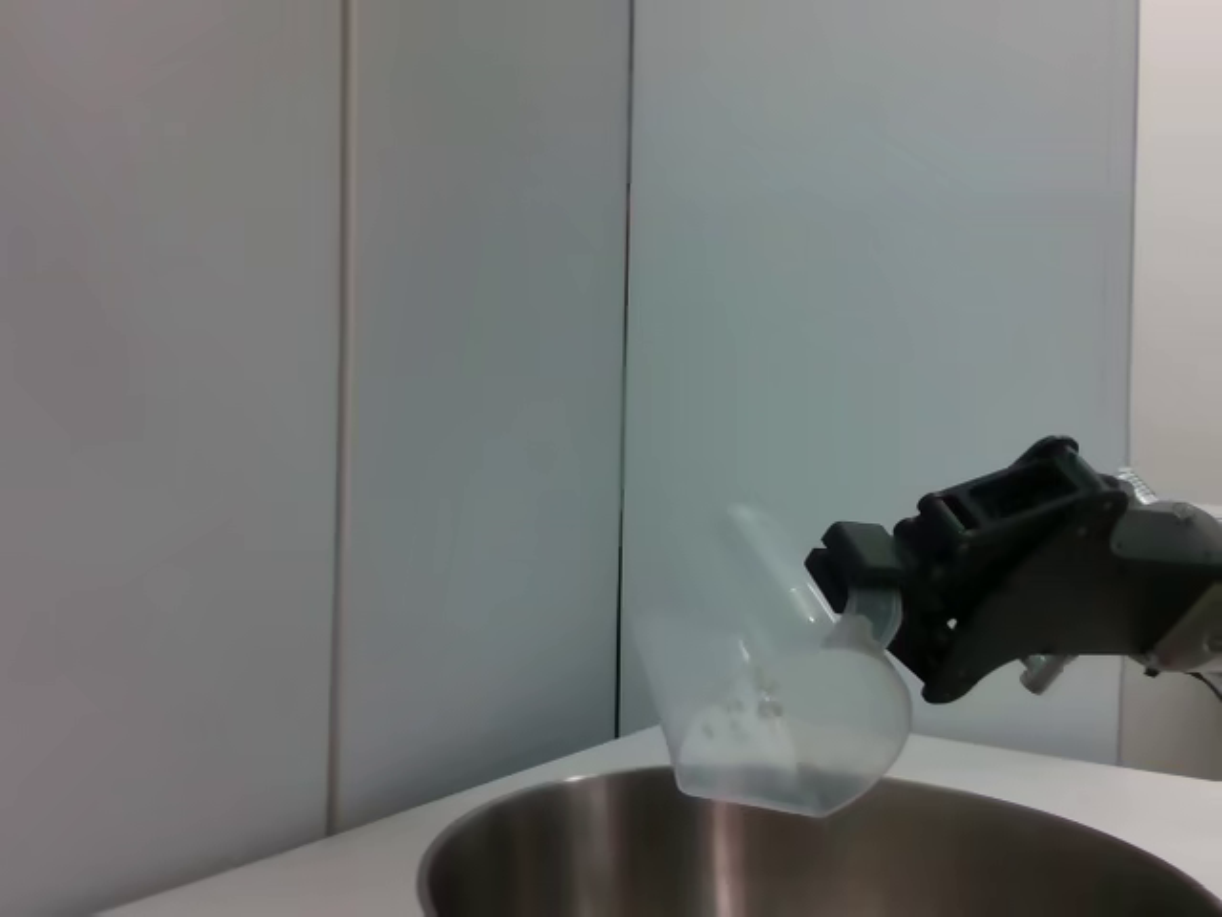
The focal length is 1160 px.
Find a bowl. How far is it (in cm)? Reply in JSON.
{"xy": [575, 826], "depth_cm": 39.2}
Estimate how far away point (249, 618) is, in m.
0.583
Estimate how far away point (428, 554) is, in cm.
71.8
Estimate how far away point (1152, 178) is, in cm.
226.9
